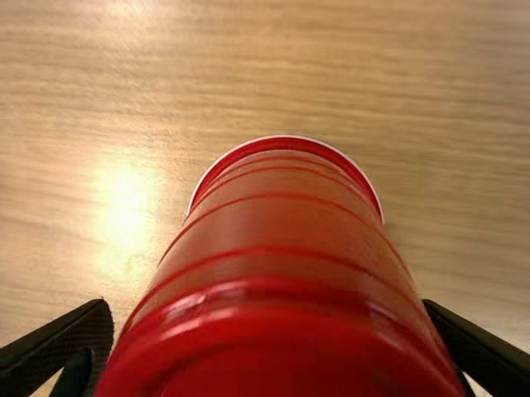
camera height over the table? Roughly 6.0 inches
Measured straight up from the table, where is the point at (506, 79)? Roughly 0.0 inches
